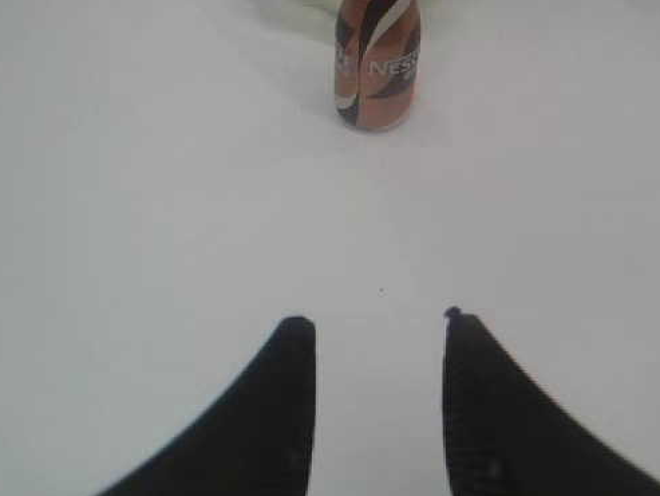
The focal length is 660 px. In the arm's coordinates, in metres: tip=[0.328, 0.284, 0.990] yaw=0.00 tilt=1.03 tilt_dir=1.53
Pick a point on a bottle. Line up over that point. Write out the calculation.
Bottle: pixel (376, 44)
Going straight down, the gripper lands: below the image
Offset right in the image ~ 0.012 m
Offset up in the image ~ 0.279 m
Image right, in the arm's axes = (cos(yaw), sin(yaw)) = (cos(0.00), sin(0.00)) = (1.000, 0.000)
Image up, in the arm's axes = (-sin(yaw), cos(yaw)) = (0.000, 1.000)
Move = offset right * image right + offset up * image up = 0.012 * (1.000, 0.000) + 0.279 * (0.000, 1.000) = (0.012, 0.279) m
Goal = tip + move = (0.328, 0.284) + (0.012, 0.279) = (0.340, 0.563) m
Length of the move = sqrt(0.012**2 + 0.279**2) = 0.279 m
Lined up already (within 0.02 m)? 0.279 >= 0.02, so no
